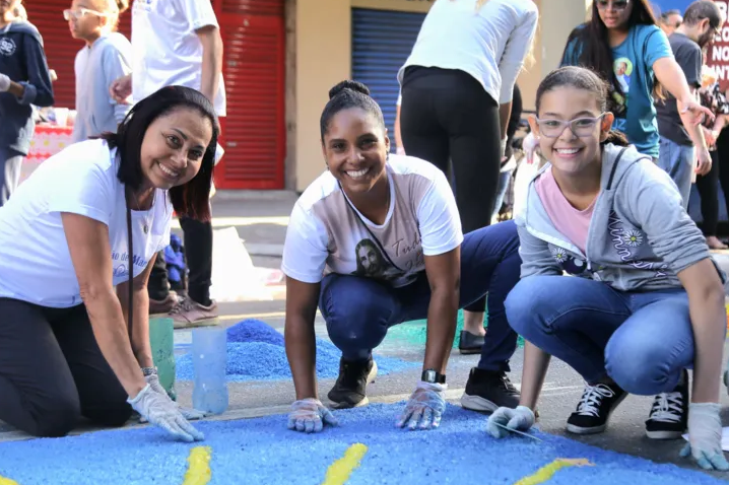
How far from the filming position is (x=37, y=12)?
35.4ft

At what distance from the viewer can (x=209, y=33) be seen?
4.47 meters

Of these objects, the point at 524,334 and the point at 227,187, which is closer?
the point at 524,334

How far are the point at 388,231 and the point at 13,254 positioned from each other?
106 centimetres

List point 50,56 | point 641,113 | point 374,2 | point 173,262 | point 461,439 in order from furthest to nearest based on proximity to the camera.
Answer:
point 374,2 → point 50,56 → point 173,262 → point 641,113 → point 461,439

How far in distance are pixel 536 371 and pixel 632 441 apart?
32 centimetres

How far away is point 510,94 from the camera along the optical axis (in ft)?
13.7

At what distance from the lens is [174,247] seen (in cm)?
554

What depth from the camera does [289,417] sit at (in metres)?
2.94

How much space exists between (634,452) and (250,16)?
10132 mm

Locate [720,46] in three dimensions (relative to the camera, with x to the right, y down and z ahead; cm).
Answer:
(273, -151, 833)

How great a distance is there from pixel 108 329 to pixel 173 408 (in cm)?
27

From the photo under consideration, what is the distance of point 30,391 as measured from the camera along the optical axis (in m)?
2.95

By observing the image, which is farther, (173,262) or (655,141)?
(173,262)

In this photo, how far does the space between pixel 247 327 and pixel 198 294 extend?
0.48 metres

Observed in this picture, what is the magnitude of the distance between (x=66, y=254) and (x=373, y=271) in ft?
2.88

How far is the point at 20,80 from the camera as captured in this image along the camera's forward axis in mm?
4900

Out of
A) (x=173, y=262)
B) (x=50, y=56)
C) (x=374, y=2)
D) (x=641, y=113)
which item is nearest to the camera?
(x=641, y=113)

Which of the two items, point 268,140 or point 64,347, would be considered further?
point 268,140

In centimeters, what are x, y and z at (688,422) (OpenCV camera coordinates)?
(79, 44, 263)

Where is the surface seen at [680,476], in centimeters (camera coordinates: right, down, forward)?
(73, 54, 249)

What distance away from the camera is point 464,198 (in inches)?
158

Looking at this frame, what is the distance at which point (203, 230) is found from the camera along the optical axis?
4.53 m
